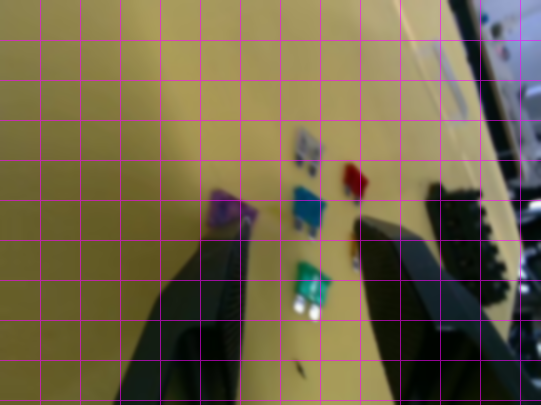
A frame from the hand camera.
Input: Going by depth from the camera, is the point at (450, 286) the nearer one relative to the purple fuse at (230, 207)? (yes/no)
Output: yes
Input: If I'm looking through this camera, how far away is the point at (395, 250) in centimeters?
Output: 7.1
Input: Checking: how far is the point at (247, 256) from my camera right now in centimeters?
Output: 9.3
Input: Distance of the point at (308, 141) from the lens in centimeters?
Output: 16.9
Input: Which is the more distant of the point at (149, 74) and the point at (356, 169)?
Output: point at (356, 169)
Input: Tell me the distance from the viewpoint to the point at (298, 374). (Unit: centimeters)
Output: 11.7
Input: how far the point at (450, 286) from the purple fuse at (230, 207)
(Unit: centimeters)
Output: 7.5
